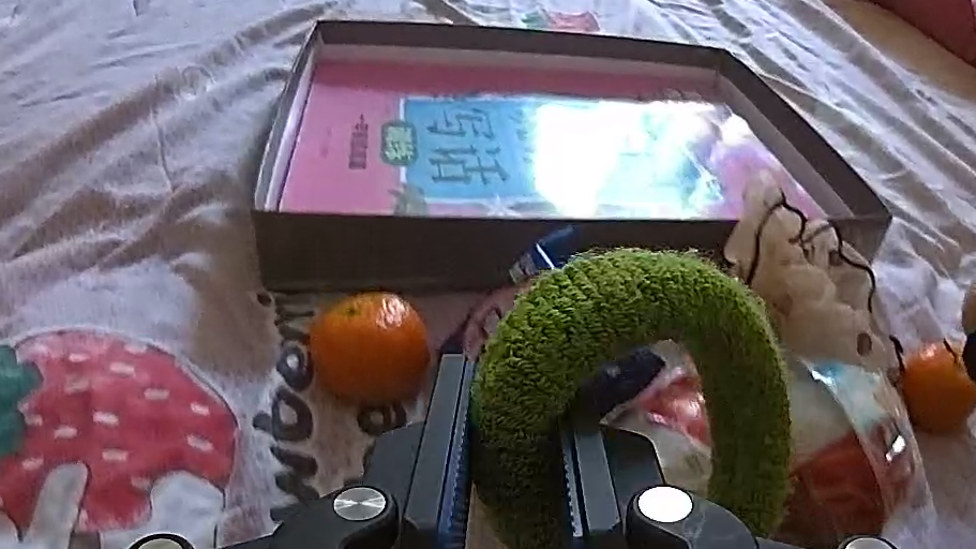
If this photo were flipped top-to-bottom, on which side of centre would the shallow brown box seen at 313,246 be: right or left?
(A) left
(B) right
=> A
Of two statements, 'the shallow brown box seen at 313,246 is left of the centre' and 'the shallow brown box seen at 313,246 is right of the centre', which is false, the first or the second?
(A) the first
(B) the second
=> B
